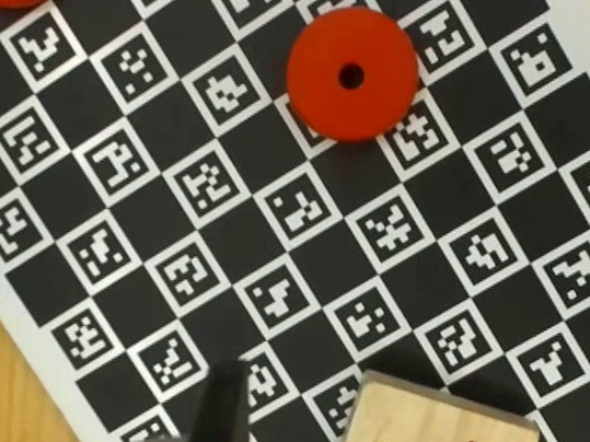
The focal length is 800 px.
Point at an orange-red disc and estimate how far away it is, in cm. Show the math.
Position in the image: (353, 67)
Endpoints: (346, 9), (357, 140)
Apparent span = sqrt((357 - 346)^2 + (140 - 9)^2) = 131 px
Physical span ≈ 3.6 cm
Depth = focal length * physical span / apparent span = 800 * 3.6 / 131 = 22.0 cm
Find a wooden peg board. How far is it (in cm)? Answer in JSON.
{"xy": [416, 422], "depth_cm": 23.2}
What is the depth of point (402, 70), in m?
0.221
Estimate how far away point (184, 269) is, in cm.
24.5
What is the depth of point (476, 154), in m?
0.232
